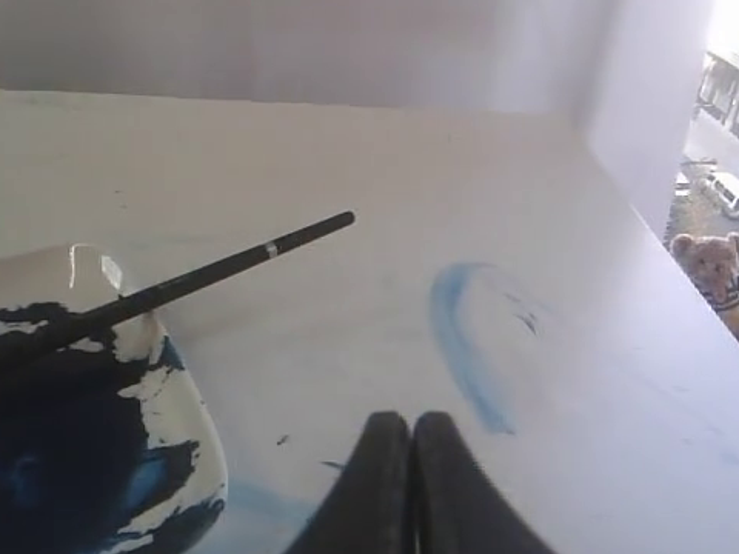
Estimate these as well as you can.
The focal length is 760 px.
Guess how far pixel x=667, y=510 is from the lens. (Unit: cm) 32.9 cm
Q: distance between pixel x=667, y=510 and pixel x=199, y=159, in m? 0.430 m
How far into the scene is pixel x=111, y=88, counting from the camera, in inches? 30.4 in
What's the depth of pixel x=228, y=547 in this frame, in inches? 11.8 in
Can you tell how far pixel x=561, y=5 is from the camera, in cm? 74.3 cm
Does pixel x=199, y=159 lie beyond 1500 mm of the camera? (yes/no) No
